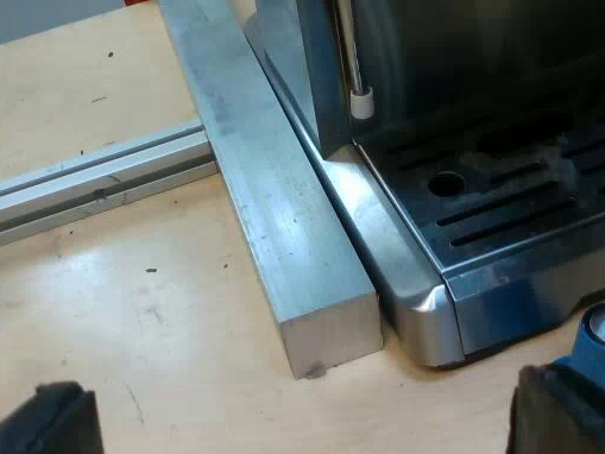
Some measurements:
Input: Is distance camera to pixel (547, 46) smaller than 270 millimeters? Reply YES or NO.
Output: NO
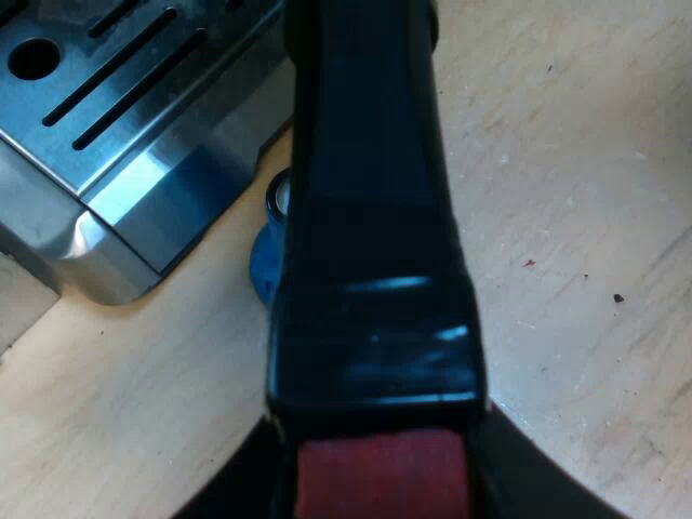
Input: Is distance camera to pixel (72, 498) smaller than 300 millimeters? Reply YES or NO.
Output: YES
